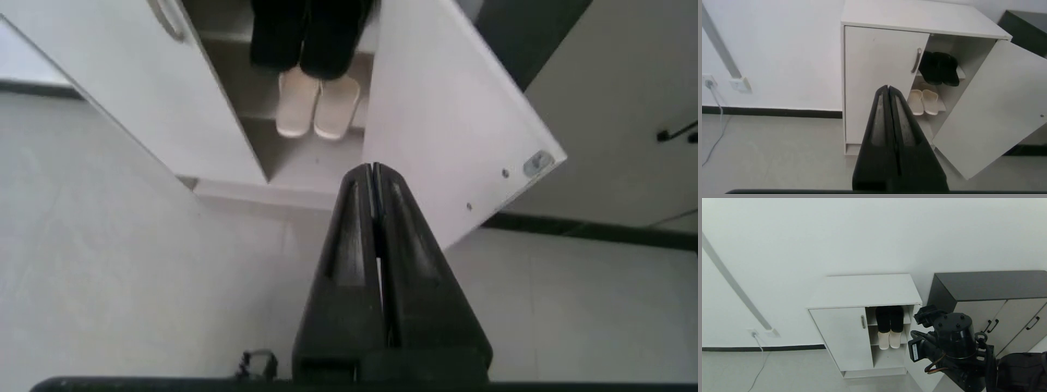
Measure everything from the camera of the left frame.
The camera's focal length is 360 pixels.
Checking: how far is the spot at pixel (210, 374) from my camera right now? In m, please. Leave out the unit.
0.74

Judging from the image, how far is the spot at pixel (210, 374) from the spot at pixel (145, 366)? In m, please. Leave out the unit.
0.14

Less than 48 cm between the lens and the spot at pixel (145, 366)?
nope

